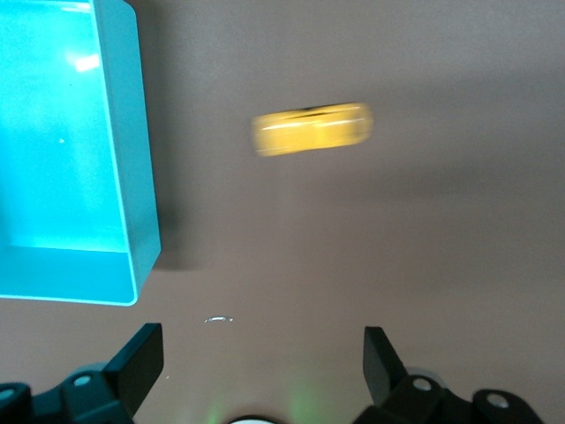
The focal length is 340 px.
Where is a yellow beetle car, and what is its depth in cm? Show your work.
Position in the image: (291, 132)
Edge pixels: (255, 136), (372, 120)
Span in the image = √((372 − 255)² + (136 − 120)²) = 118 px
True span ≈ 13.8 cm
Distance = focal length × true span / span in the image = 340 × 13.8 / 118 = 39.8 cm
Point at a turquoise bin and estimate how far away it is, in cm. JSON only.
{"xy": [79, 229], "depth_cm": 46.7}
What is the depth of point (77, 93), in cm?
39.5
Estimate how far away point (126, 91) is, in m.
0.35
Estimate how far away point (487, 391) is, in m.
0.10
